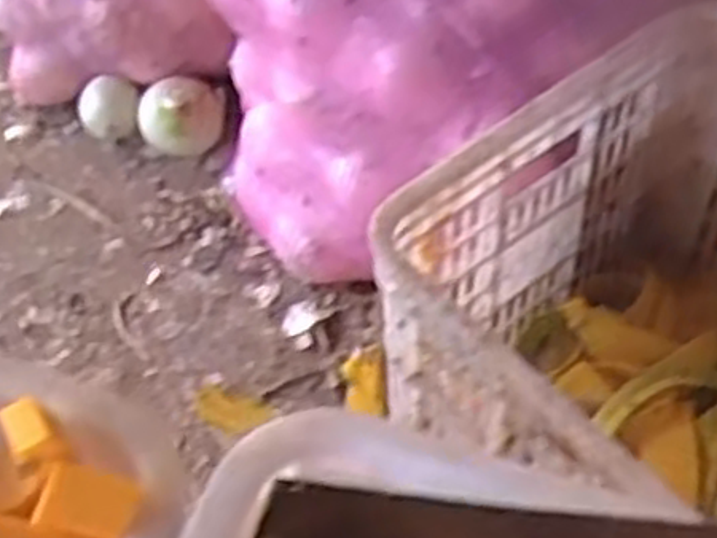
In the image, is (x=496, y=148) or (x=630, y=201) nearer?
(x=496, y=148)

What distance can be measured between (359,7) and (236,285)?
11.95 inches

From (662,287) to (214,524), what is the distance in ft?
2.142

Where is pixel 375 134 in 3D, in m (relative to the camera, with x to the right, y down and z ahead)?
(0.013, -0.107, 0.890)

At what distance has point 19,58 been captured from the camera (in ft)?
3.688

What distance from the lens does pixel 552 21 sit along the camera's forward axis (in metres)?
0.826

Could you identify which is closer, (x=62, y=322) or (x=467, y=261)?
(x=467, y=261)

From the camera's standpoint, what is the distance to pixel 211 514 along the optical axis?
35.5cm

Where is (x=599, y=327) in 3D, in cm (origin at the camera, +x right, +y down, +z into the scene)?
(19.5, 4.7, 89.0)

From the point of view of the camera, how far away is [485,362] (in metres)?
0.634

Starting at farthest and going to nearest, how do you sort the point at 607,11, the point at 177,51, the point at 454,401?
the point at 177,51
the point at 607,11
the point at 454,401

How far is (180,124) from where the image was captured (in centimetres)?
108.5

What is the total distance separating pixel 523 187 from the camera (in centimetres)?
79.0

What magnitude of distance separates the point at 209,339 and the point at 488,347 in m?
0.412

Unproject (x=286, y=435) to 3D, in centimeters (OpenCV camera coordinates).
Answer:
(-2.5, 5.7, 37.6)

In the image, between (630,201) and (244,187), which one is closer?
(630,201)

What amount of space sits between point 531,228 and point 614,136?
0.093m

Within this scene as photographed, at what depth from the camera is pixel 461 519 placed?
0.279 metres

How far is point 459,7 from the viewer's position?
32.66 inches

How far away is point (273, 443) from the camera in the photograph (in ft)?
1.225

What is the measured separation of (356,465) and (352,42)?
53.0 cm

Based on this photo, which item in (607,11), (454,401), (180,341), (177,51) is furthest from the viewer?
(177,51)

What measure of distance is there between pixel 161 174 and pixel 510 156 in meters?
0.469
